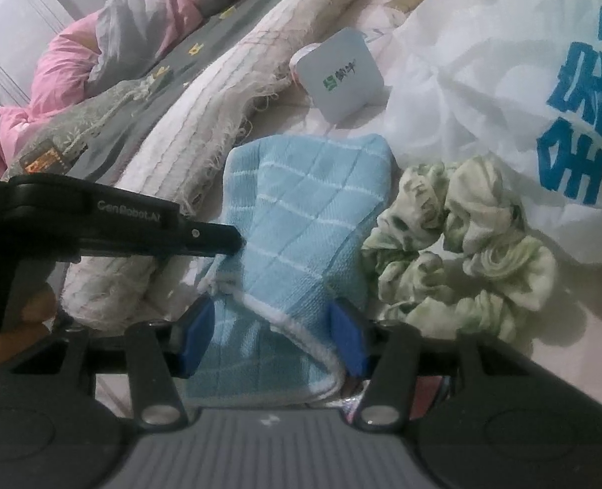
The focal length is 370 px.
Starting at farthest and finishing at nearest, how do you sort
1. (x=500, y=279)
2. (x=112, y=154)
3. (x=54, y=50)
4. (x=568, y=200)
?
(x=54, y=50) → (x=112, y=154) → (x=500, y=279) → (x=568, y=200)

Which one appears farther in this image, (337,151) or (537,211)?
(337,151)

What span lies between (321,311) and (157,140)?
22.5 centimetres

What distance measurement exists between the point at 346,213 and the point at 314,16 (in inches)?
11.39

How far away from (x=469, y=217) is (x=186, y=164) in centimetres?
22.3

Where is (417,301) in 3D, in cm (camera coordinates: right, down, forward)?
(4.5, 2.2, 13.7)

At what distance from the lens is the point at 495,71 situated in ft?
0.34

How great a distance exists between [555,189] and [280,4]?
39.2 cm

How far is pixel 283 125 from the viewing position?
1.042 ft

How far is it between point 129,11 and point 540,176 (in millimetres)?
1105

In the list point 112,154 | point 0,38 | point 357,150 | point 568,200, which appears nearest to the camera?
point 568,200

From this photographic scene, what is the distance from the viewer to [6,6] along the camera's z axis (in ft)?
5.35

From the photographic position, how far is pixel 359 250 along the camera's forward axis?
0.17 meters

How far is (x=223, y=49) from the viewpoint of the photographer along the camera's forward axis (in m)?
0.40

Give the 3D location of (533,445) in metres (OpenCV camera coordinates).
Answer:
(0.039, 0.033, 0.046)

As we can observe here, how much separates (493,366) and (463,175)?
71 mm

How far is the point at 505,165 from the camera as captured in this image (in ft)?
0.39

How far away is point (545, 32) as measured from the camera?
9.1 cm

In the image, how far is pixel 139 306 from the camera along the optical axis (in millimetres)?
261

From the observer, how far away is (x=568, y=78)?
85mm

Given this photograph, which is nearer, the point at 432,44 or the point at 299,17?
the point at 432,44

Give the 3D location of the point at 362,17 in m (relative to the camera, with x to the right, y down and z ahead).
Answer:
(0.081, -0.277, 0.393)

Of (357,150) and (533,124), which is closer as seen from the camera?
(533,124)
